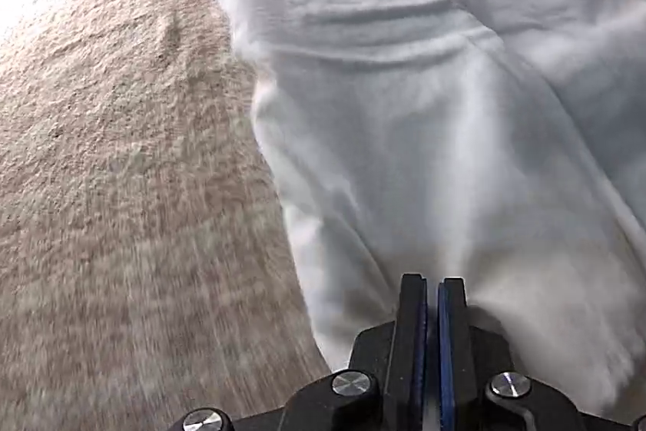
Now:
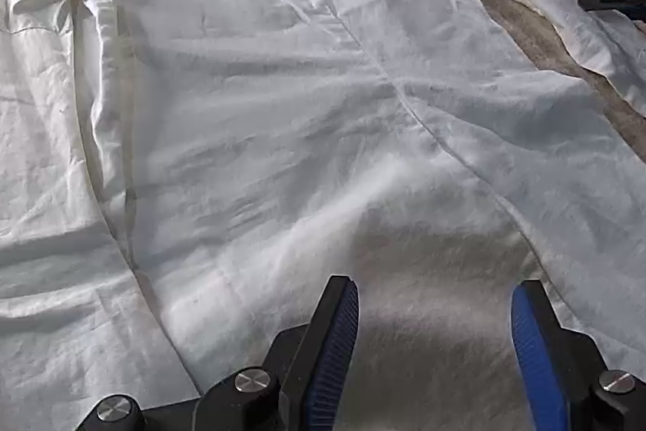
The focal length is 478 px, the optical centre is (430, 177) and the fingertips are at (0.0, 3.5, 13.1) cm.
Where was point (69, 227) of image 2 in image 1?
[426, 0]
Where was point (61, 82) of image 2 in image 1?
out of view
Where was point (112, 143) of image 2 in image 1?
out of view
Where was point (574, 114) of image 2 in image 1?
out of view
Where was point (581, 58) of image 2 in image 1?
out of view
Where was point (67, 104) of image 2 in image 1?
out of view
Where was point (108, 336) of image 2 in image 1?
[484, 64]
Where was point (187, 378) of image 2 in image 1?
[554, 98]
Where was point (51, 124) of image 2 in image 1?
out of view
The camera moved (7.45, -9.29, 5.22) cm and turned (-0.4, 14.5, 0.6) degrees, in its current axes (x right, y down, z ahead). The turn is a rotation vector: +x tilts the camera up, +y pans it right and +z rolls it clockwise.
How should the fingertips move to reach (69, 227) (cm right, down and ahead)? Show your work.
Match in image 1: (426, 0)
Lens distortion: too large to triangulate
Estimated depth ~ 12.8 cm
Right of the camera ~ -12.3 cm
Down from the camera ~ 1.7 cm
Offset = (right, down, depth) - fingertips = (-12.3, 1.7, 12.8) - (0.0, 3.5, 13.1) = (-12.3, -1.8, -0.3) cm
Between the fingers? no
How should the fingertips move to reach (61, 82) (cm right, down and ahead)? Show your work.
Match in image 1: out of view, so can't triangulate
Estimated depth ~ 16.0 cm
Right of the camera ~ -16.1 cm
Down from the camera ~ -4.2 cm
Offset = (right, down, depth) - fingertips = (-16.1, -4.2, 16.0) - (0.0, 3.5, 13.1) = (-16.1, -7.7, 2.9) cm
Between the fingers? no
